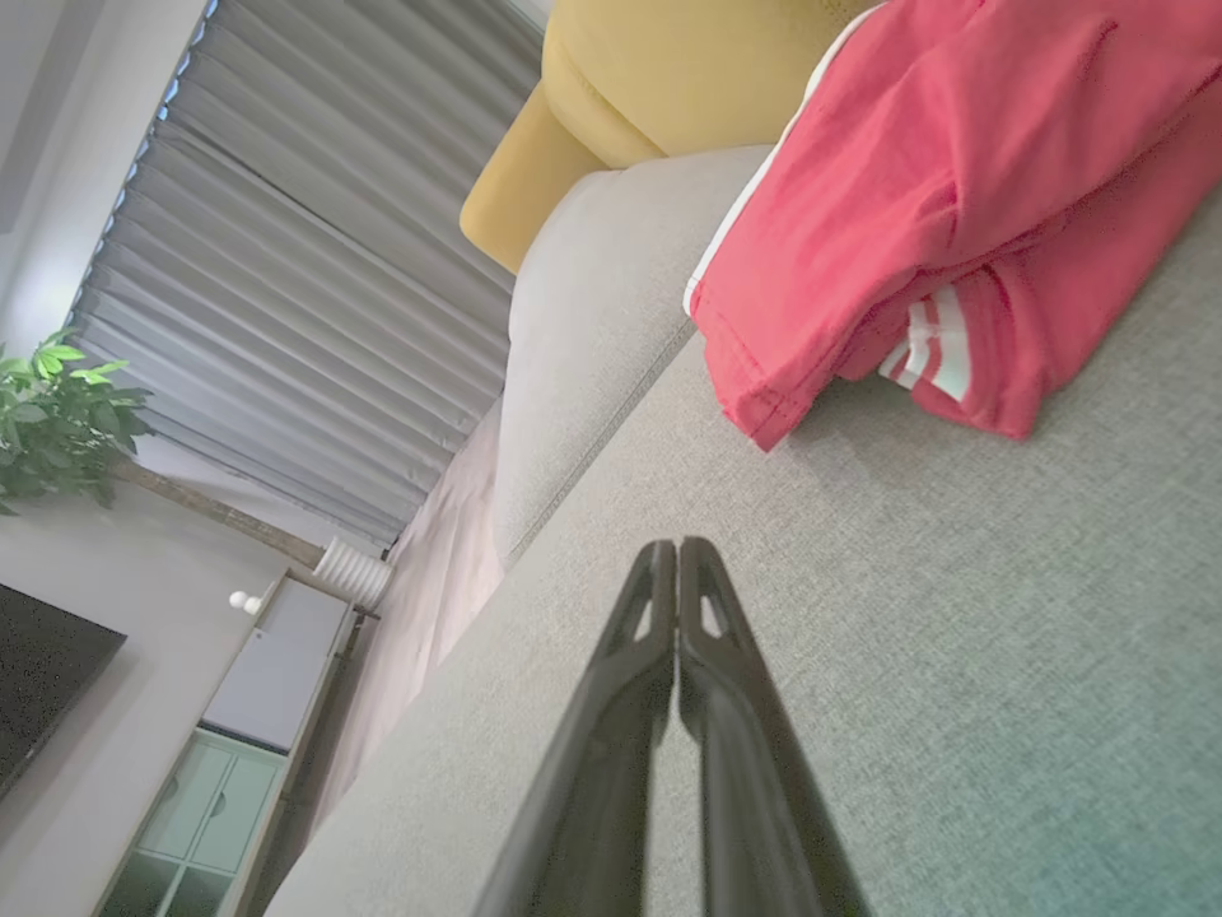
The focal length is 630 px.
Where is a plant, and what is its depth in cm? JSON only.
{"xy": [45, 422], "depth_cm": 264.0}
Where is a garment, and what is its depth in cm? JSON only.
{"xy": [976, 191], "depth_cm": 15.4}
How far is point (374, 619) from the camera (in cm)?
316.7
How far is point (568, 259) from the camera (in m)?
1.252
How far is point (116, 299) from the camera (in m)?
3.181
